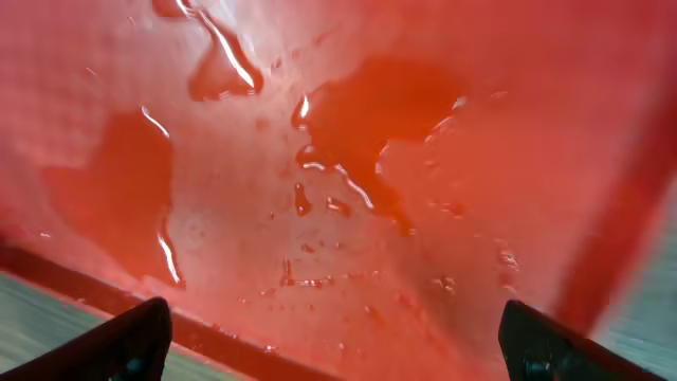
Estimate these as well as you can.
how far do the fingers have to go forward to get to the wet tray seen at (444, 243)
Use metres.
=> 0.066
Quick one: lateral offset from the jaws to the wet tray seen at (444, 243) in metres?
=> right by 0.051
